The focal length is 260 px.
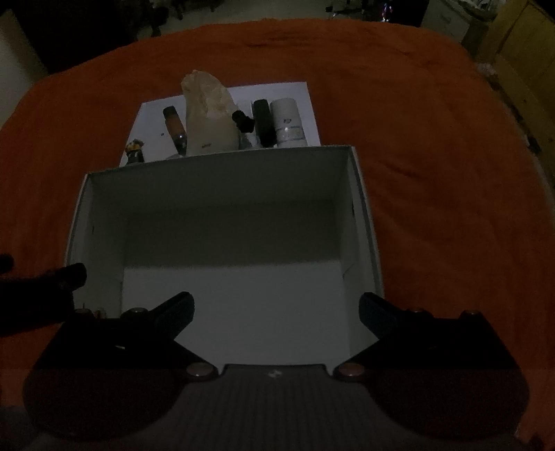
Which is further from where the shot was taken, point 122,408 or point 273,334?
point 273,334

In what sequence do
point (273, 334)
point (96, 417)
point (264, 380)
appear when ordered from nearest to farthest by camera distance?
point (96, 417) → point (264, 380) → point (273, 334)

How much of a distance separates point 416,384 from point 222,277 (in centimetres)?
29.3

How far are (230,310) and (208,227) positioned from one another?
0.374 ft

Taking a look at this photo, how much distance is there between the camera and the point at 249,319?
30.6 cm

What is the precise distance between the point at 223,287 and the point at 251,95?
334 millimetres

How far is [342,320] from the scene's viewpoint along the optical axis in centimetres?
30.1

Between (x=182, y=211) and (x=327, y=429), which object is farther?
(x=182, y=211)

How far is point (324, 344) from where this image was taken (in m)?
0.294

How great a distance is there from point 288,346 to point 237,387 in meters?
0.265

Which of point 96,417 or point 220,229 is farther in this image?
point 220,229

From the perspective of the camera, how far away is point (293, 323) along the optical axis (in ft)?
0.994

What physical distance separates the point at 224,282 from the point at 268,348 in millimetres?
100

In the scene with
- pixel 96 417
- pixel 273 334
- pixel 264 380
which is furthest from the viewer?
pixel 273 334

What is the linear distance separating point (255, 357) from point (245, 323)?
4.4 centimetres

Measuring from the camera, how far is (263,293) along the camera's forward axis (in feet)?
1.034

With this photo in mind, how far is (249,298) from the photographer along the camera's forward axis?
0.314 meters

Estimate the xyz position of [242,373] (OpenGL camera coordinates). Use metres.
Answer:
(-0.007, -0.033, -0.056)

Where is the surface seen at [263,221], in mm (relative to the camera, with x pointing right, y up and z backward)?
(-10, 21, -341)

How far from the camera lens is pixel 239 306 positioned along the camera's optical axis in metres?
0.311

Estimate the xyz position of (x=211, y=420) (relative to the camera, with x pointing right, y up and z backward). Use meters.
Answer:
(-0.012, -0.035, -0.040)

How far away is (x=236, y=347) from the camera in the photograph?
296 millimetres

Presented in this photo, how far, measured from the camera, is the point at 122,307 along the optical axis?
307mm
